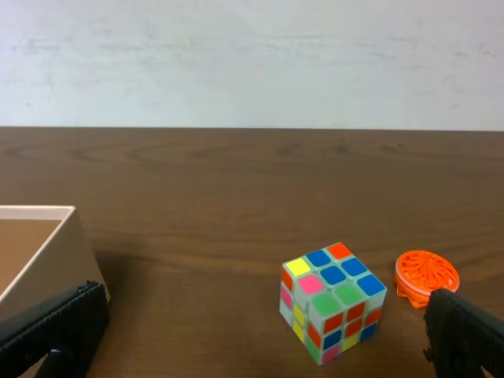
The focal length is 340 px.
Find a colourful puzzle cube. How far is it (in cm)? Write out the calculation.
Pixel: (333, 293)
Endpoints: (303, 256), (360, 341)
Size in pixels = √((360 - 303)² + (341 - 256)²) = 102 px
Real size ≈ 7.5 cm
Distance from the camera = focal length · real size / size in pixels = 340 · 7.5 / 102 = 25.0 cm
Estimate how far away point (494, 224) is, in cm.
37.7
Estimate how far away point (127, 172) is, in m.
0.483
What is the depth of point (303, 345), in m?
0.260
